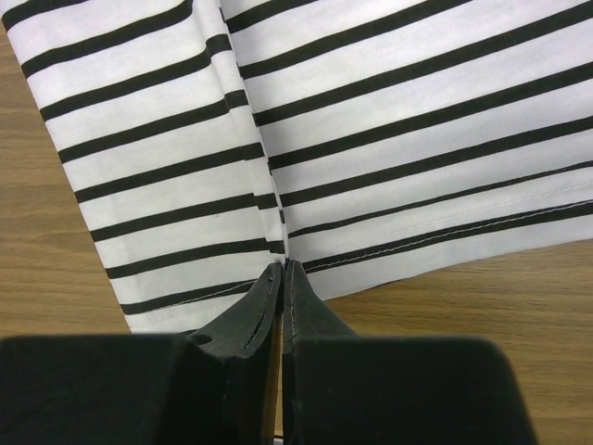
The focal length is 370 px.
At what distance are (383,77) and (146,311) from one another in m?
0.15

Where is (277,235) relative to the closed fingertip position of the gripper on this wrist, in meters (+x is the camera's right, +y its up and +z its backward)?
(-0.004, 0.015, -0.011)

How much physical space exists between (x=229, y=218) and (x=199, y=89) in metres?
0.06

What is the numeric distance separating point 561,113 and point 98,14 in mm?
182

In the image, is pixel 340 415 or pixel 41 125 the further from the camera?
pixel 41 125

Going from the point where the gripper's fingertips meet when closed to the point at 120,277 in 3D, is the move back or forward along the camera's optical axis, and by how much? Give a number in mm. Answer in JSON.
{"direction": "forward", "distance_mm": 30}

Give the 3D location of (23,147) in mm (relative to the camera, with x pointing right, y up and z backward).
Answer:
(-135, 38, -177)

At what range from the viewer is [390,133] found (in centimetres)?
14.4

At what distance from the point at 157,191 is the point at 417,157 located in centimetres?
11.2

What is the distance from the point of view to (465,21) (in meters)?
0.13

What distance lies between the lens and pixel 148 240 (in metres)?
0.17

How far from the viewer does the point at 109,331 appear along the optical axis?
0.20 m

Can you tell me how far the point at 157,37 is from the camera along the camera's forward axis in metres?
0.15

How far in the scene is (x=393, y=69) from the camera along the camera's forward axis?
0.450ft

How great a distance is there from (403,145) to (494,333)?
0.302 feet

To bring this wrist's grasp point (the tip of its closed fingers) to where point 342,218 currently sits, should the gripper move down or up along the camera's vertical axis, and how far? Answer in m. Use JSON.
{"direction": "up", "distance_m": 0.022}

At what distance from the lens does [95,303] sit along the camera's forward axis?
19.6 centimetres

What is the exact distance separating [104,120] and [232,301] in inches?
3.91

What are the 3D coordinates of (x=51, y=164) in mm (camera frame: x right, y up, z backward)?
(-121, 30, -177)

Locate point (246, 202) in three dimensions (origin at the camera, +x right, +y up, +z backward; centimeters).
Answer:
(-2.3, 1.0, -16.0)

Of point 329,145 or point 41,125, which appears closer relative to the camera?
point 329,145

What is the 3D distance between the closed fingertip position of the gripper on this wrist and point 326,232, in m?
0.03

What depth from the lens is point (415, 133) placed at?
5.59 inches

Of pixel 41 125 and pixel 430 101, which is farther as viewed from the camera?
pixel 41 125

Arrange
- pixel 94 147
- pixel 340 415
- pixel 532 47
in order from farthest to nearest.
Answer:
pixel 94 147, pixel 532 47, pixel 340 415

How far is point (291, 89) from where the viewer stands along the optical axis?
0.14m

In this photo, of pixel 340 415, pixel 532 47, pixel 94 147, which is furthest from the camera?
pixel 94 147
